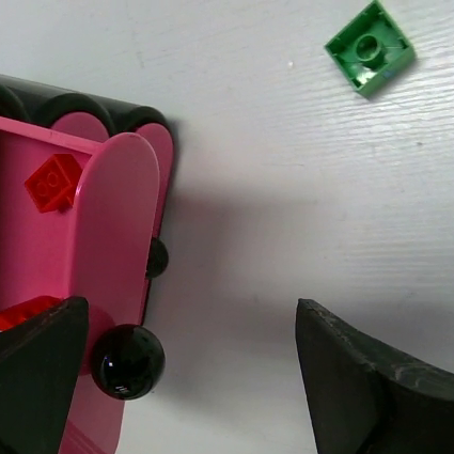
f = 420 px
From the tips of the fingers, how far forward along the approach axis is the small green brick located at (370, 48)?
Options: 142 mm | 67 mm | 647 mm | 303 mm
142 mm
What's the horizontal offset of the small green brick located at (370, 48) from the tool tip in this view?
Options: 91 mm to the right | 91 mm to the left
91 mm to the right
